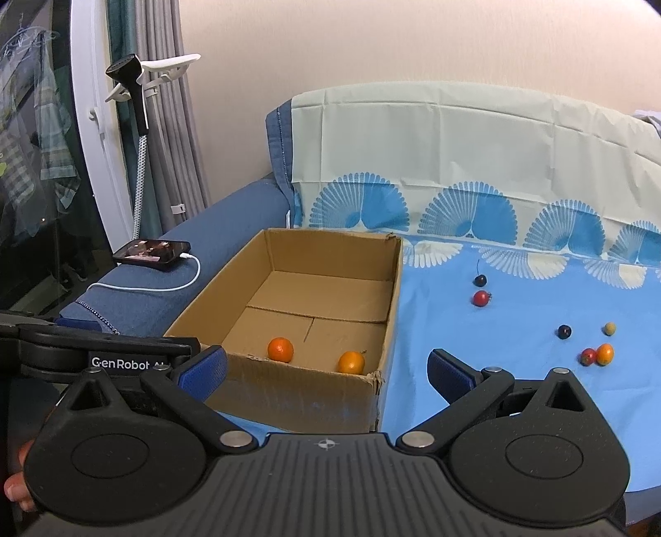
Of the surface at (216, 173) and the surface at (476, 142), the one sitting further away is the surface at (216, 173).
Looking through the camera, the surface at (259, 253) is about 61 cm away.
Comparing the surface at (456, 354) with the surface at (186, 312), the object at greater depth is the surface at (456, 354).
The surface at (149, 296) sits 42 cm from the camera.
The distance between the lens and the surface at (475, 273) is 64 cm.
Taking depth into account, the surface at (475, 273) and the surface at (149, 296) are 64 cm apart.
As the crow flies, the surface at (186, 312) to the surface at (216, 173) is 90 cm.
